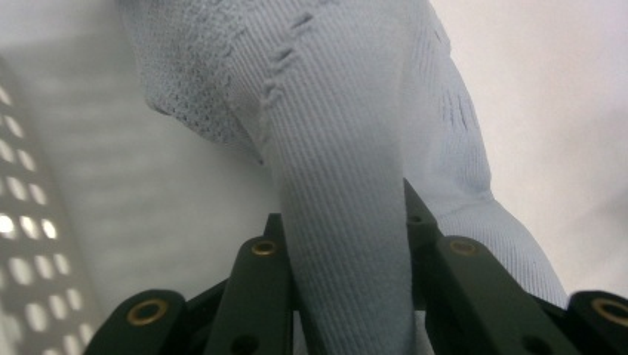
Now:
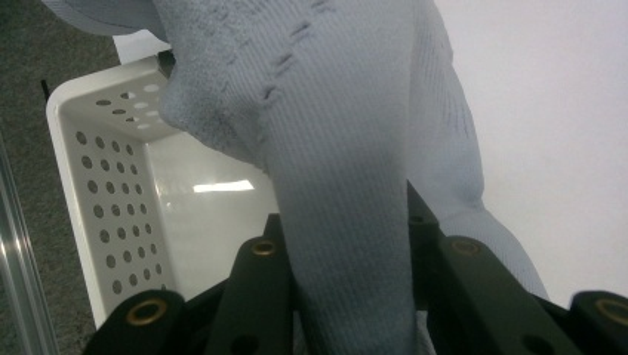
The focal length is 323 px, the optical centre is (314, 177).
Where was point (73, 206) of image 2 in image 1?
out of view
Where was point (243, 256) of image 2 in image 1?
on the gripper
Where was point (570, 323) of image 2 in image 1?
on the gripper
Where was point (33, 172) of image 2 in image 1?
out of view
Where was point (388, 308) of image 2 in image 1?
moved
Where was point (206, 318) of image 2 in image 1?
on the gripper
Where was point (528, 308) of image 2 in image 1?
on the gripper
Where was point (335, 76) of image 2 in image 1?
moved
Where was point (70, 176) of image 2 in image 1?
out of view
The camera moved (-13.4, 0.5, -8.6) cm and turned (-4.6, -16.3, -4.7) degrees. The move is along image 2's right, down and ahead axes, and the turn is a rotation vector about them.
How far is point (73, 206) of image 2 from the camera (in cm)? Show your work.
Same point in image 1: out of view, so can't triangulate
Estimated depth ≈ 17.2 cm
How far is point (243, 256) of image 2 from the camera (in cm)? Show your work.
Same point in image 1: it moves with the camera, so can't triangulate
Estimated depth ≈ 7.3 cm
